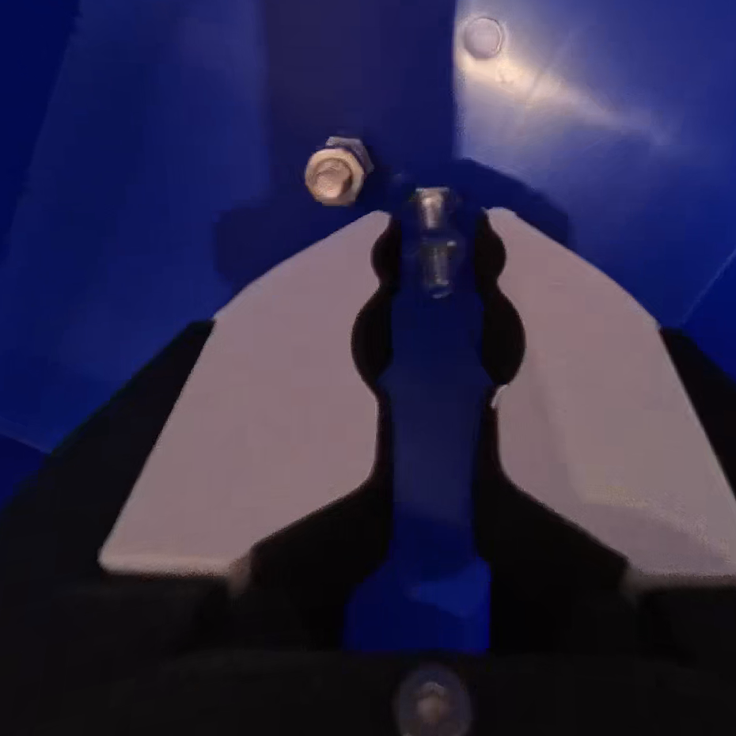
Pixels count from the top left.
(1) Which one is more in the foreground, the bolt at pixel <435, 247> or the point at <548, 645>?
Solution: the bolt at pixel <435, 247>
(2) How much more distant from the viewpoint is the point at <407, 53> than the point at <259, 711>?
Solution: 9 centimetres
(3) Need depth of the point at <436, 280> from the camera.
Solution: 14 centimetres
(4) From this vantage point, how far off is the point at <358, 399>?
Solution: 8 centimetres
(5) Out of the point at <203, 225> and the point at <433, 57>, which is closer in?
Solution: the point at <433, 57>
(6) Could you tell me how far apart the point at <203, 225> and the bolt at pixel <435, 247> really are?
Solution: 8 centimetres
